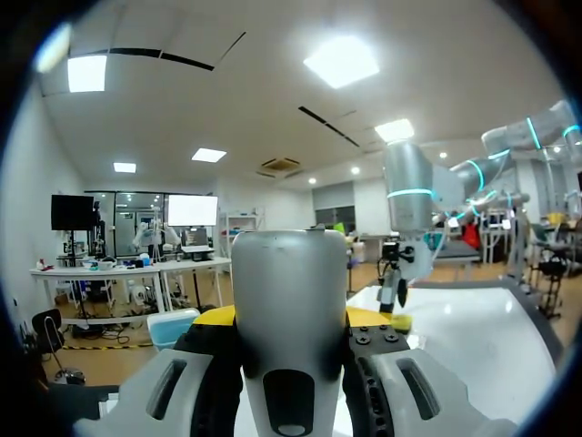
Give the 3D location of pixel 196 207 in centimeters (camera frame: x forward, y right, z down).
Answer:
(204.3, -115.6, -21.3)

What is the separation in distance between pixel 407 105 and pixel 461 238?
10.193 ft

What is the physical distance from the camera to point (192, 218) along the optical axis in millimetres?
2009

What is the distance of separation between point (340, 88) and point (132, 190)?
5.694 metres

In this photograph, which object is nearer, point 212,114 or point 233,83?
point 233,83

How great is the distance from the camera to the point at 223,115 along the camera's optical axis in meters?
2.232

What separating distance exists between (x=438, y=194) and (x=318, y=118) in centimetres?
265.9

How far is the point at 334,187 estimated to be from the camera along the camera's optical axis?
5814 millimetres

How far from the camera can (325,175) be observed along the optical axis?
5.141 metres

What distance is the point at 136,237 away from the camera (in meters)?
2.070

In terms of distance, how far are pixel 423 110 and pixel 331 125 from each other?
1.504m

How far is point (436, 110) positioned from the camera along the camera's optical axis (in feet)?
6.252

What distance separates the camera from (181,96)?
1638 mm

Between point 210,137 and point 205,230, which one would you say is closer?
point 205,230

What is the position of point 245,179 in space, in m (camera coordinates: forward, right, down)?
(5.173, -1.415, -1.275)

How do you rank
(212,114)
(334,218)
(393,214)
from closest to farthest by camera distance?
(393,214) < (212,114) < (334,218)

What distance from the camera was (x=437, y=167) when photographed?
32.8 centimetres

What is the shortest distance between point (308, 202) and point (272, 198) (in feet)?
4.470

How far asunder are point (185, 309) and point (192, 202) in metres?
1.195

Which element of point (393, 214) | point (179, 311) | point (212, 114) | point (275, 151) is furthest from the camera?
point (275, 151)

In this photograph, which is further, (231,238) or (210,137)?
(231,238)

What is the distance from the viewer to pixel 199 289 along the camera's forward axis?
10.472 ft

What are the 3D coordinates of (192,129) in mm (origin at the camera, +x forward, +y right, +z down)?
(2430, -1614, -1494)
